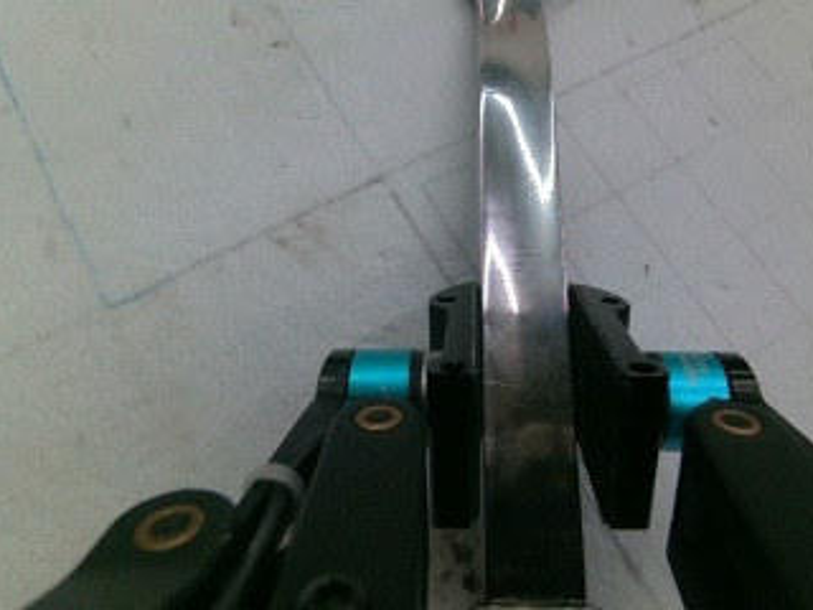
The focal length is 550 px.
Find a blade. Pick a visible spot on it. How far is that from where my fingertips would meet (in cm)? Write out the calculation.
Where the fingertips would meet: at (517, 340), depth ≈ 11.4 cm
Blade: at (534, 575), depth ≈ 7.7 cm
Forward = object depth − fingertip depth = 7.7 − 11.4 = -3.7 cm
Right of the fingertips ≈ -0.1 cm
Down from the fingertips ≈ 3.1 cm
Total distance = √(forward² + right² + down²) = √((-3.7)² + (-0.1)² + 3.1²) = 4.8 cm
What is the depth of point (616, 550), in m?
0.098
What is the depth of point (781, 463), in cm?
6.0
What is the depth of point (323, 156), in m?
0.128
